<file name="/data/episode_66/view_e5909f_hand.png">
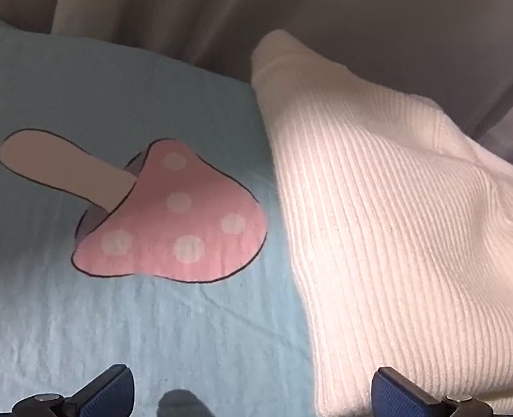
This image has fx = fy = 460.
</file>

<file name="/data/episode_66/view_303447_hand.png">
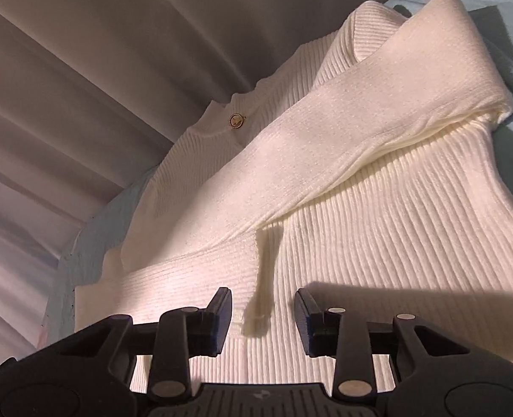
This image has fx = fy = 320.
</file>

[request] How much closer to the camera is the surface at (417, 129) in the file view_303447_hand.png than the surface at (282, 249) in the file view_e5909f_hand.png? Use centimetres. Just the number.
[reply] 9.8
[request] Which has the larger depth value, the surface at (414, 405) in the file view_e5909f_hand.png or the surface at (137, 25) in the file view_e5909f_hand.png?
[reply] surface at (137, 25) in the file view_e5909f_hand.png
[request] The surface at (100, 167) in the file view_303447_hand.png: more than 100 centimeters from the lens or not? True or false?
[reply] False
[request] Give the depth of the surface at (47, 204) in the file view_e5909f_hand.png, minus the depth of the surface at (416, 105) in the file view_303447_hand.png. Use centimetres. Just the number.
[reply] 5.3
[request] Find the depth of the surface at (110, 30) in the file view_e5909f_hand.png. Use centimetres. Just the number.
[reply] 38.3
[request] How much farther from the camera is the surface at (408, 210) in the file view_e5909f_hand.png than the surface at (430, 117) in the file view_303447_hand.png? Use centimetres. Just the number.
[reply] 7.2
